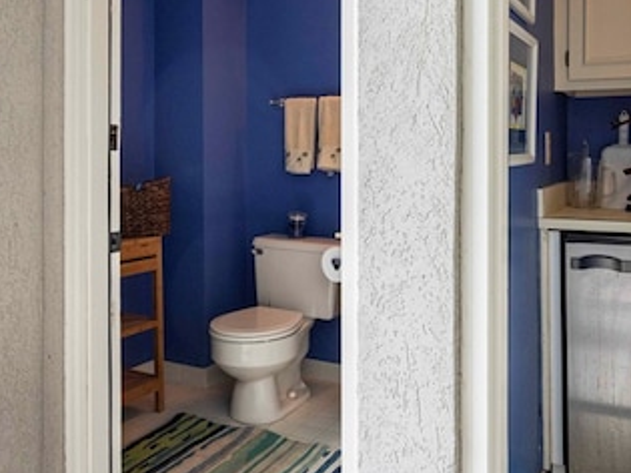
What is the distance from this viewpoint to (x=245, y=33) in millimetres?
3283

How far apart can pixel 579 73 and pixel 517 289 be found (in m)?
1.00

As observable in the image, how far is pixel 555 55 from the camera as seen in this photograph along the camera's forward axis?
7.20ft

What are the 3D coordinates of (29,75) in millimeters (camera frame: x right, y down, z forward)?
(-719, -408, 1506)

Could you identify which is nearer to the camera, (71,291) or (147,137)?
(71,291)

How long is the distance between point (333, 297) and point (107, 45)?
5.60 feet

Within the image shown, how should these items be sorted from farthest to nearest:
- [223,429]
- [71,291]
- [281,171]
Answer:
[281,171] → [223,429] → [71,291]

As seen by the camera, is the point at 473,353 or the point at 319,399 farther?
the point at 319,399

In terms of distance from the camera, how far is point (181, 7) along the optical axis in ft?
10.0

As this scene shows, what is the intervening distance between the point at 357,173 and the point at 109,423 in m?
1.04

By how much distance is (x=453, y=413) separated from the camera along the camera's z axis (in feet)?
3.67

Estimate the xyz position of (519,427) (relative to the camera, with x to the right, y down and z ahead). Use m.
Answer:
(0.57, 0.53, 1.78)

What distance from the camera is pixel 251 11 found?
326 cm

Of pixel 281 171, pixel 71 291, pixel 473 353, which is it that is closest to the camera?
pixel 473 353

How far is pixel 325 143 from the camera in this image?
305 centimetres

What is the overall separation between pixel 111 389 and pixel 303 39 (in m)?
2.09

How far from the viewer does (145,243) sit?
2.81m

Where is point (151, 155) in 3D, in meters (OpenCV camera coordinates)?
(-0.87, -0.44, 3.21)

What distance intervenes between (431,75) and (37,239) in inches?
42.8

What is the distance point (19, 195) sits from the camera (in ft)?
4.97

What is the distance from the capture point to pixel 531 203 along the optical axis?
188 cm

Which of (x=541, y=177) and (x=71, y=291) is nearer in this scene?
(x=71, y=291)

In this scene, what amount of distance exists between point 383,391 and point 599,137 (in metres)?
1.77
